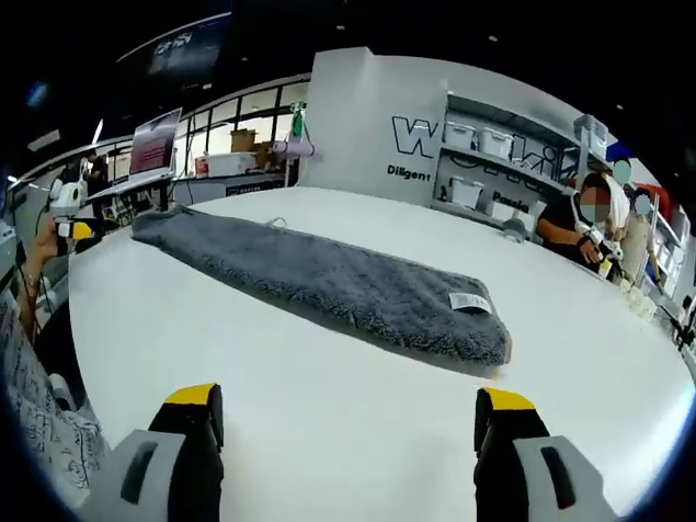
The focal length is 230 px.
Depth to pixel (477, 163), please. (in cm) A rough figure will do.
Maybe 215 cm.
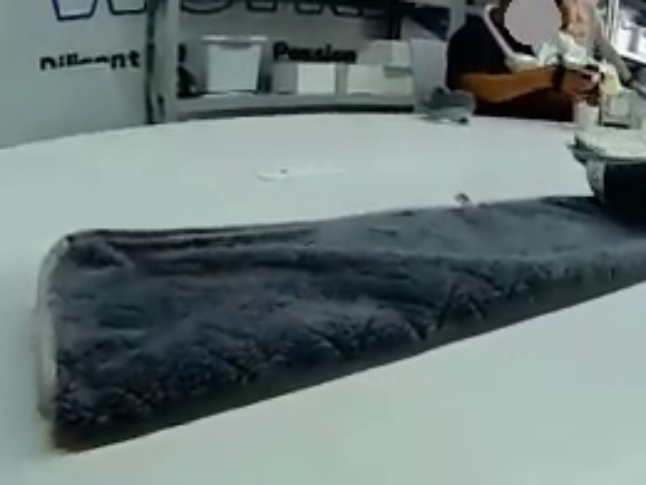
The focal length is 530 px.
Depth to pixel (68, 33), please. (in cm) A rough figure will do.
Maybe 226 cm.
